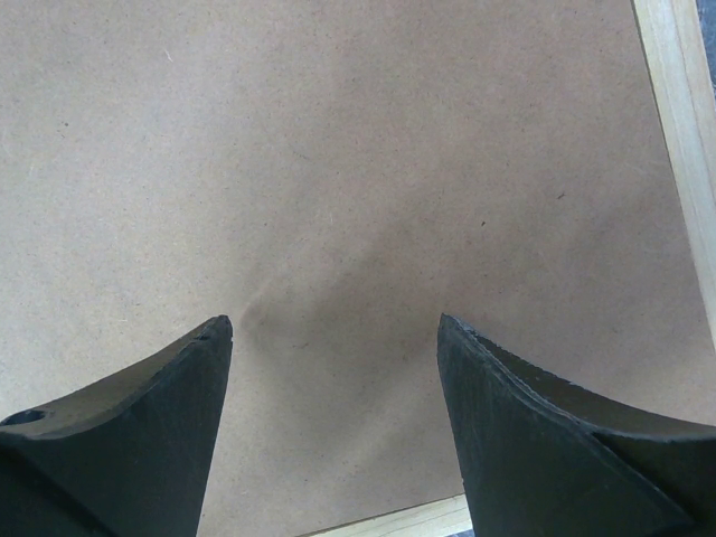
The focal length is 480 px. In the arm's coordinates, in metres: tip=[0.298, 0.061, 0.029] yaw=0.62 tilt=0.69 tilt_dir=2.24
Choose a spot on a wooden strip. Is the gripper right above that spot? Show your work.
Wooden strip: pixel (669, 28)
Spot straight below the gripper: (334, 313)
Gap right in the picture ~ 0.097 m
Gap up in the picture ~ 0.087 m
Picture right, in the arm's axes = (cos(yaw), sin(yaw)) = (cos(0.62), sin(0.62)) = (0.814, 0.581)
Picture up, in the arm's axes = (-sin(yaw), cos(yaw)) = (-0.581, 0.814)
Move = gap right * picture right + gap up * picture up = 0.097 * (0.814, 0.581) + 0.087 * (-0.581, 0.814) = (0.028, 0.127) m
Target = tip + move = (0.298, 0.061) + (0.028, 0.127) = (0.326, 0.188) m
Length of the move = sqrt(0.028**2 + 0.127**2) = 0.130 m
Lined up (within 0.02 m)? 0.130 >= 0.02, so no
